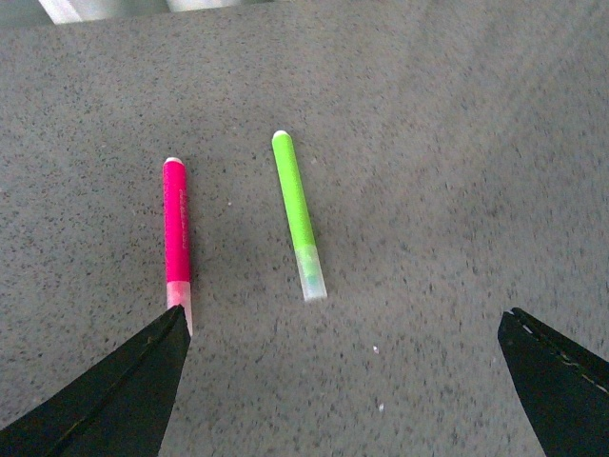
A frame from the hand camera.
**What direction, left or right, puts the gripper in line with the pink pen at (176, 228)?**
left

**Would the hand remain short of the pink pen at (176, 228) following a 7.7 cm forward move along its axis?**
yes

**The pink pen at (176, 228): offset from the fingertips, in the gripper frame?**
left 9.6 cm, down 5.7 cm, forward 14.9 cm

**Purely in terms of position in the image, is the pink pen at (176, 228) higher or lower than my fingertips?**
higher

